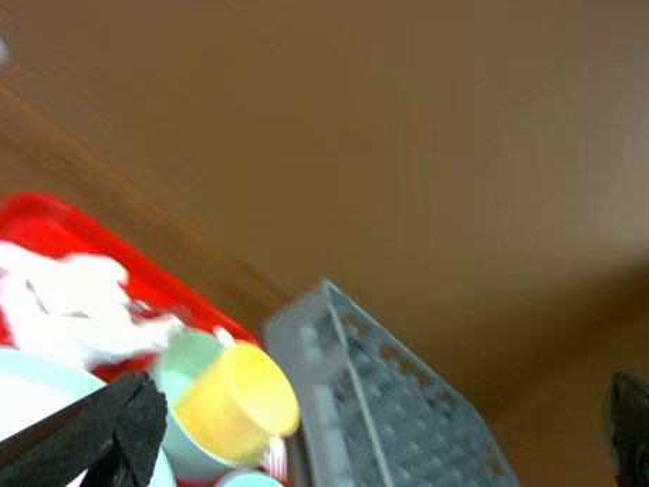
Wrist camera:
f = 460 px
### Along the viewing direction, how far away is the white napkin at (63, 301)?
32.8 centimeters.

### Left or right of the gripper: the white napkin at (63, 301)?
Left.

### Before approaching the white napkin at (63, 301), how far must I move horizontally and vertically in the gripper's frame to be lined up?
Left: 23.1 centimeters / down: 11.7 centimeters.

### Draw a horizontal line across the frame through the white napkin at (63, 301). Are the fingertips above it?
No.

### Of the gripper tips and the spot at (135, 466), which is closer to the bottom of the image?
The spot at (135, 466).

